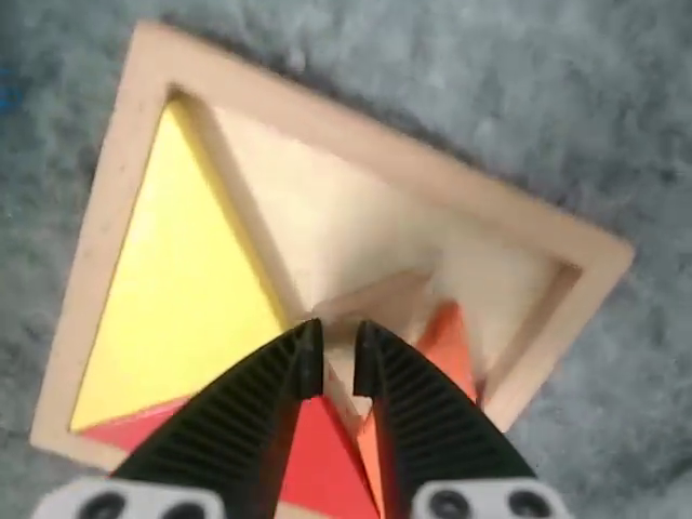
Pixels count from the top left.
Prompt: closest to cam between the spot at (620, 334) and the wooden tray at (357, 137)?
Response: wooden tray at (357, 137)

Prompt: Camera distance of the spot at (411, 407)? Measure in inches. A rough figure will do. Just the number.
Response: 4

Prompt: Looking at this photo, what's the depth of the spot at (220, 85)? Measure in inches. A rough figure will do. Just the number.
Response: 4

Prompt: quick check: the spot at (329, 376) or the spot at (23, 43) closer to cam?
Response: spot at (23, 43)

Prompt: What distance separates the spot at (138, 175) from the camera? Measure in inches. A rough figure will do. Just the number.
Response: 4

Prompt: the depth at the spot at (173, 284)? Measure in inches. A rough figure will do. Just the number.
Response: 5

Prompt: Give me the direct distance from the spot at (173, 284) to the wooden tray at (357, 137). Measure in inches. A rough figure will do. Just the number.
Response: 2

